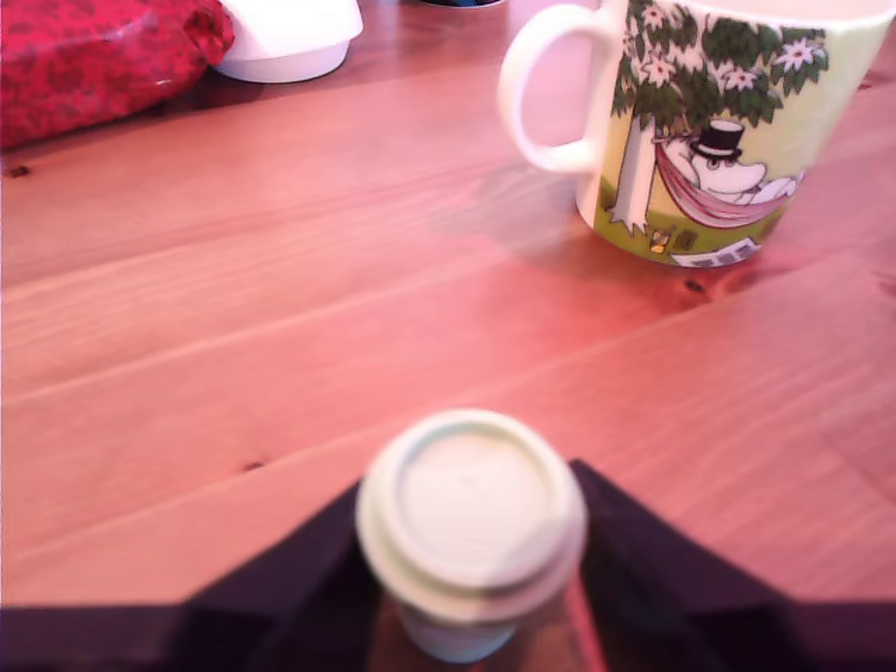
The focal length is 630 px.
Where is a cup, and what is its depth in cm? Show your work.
Pixel: (720, 97)
Edge pixels: (510, 133), (829, 133)
Apparent span = 829 − 510 = 319 px
Physical span ≈ 9.0 cm
Depth = focal length × physical span ÷ apparent span = 630 × 9.0 ÷ 319 = 17.8 cm
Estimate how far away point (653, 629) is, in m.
0.08
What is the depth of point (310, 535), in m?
0.10
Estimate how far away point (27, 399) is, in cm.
16.0
